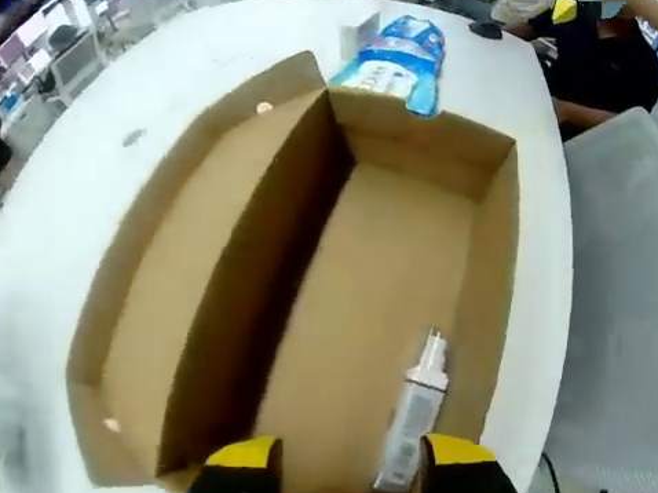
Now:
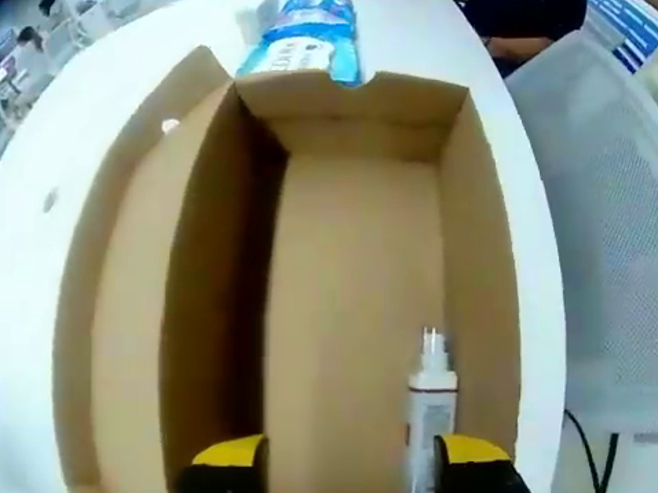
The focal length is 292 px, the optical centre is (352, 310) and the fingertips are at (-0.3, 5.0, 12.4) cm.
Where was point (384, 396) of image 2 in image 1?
[381, 381]
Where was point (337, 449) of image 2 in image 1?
[327, 416]
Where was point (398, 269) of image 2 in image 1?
[421, 279]
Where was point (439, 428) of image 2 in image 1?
[422, 421]
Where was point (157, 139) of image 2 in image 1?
[250, 116]
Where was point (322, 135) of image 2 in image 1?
[388, 153]
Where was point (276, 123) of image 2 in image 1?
[352, 133]
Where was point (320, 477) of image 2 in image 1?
[304, 438]
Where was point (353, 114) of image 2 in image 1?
[416, 142]
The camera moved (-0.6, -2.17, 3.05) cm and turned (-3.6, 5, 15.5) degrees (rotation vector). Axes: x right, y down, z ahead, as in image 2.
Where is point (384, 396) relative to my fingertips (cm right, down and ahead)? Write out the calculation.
Same point in image 1: (381, 381)
Lens distortion: small
Corrected for the turn = (381, 381) rotated by (3.6, -5, -15.5) degrees = (371, 355)
Disparity in y = 355 - 396 = -41 px
Pixels from centre = 355 - 310 = 45 px
Depth = (focal length * move down - pixels from centre * move ahead) / disparity = (292 * (-2.17) - 45 * 3.05) / (-41) = (-633.64 - 137.25) / (-41) = -770.89 / (-41) = 18.8 cm
Right of the camera ~ 2.1 cm
Down from the camera ~ 5.8 cm
From the fingertips = (right, down, depth) - fingertips = (2.1, 5.8, 18.8) - (-0.3, 5.0, 12.4) = (2.4, 0.8, 6.4) cm
Between the fingers? no
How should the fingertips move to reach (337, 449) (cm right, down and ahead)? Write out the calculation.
Same point in image 1: (327, 416)
Lens distortion: too large to triangulate
Depth by eye ~ 18.0 cm
Right of the camera ~ -1.0 cm
Down from the camera ~ 9.4 cm
From the fingertips = (right, down, depth) - fingertips = (-1.0, 9.4, 18.0) - (-0.3, 5.0, 12.4) = (-0.7, 4.4, 5.6) cm
Between the fingers? no
